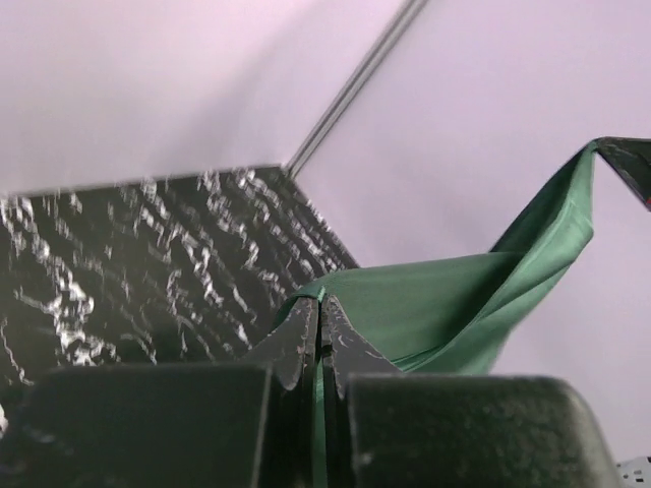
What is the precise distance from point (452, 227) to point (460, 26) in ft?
1.29

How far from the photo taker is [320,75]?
0.81 meters

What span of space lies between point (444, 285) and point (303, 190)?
85.1 cm

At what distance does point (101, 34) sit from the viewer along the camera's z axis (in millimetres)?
465

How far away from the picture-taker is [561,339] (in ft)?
2.55

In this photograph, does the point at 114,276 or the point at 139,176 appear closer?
the point at 114,276

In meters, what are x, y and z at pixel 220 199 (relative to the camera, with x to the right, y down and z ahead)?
(-0.222, -0.100, 0.824)

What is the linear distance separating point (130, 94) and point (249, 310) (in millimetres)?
386

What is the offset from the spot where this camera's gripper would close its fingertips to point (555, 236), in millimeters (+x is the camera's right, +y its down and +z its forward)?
(157, -27, 117)

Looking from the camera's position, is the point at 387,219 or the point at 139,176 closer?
the point at 139,176

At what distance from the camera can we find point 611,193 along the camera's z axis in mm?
667

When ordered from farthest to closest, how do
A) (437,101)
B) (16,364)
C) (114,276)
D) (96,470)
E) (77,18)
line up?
(437,101)
(114,276)
(16,364)
(77,18)
(96,470)

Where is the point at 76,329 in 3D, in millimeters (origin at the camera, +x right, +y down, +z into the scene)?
(-332, 109, 522)

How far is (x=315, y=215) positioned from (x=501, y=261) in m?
0.75

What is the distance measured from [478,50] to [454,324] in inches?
26.94

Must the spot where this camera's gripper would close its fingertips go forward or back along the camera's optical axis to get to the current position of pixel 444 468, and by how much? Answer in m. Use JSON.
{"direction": "back", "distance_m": 0.114}

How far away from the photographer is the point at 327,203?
40.72 inches

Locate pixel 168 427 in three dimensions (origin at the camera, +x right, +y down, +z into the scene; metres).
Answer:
(-0.013, 0.015, 0.033)

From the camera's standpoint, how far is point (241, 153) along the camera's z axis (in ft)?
2.87

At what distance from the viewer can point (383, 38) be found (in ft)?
2.69

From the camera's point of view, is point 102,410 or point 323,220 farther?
point 323,220

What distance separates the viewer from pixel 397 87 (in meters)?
0.85

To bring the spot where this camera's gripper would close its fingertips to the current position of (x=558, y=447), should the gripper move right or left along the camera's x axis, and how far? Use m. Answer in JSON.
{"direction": "right", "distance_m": 0.020}

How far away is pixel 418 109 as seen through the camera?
0.84 meters

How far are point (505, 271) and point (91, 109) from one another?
56.6 cm

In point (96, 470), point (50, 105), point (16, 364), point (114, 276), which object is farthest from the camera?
point (114, 276)

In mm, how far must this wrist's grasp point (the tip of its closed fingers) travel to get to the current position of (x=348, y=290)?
75
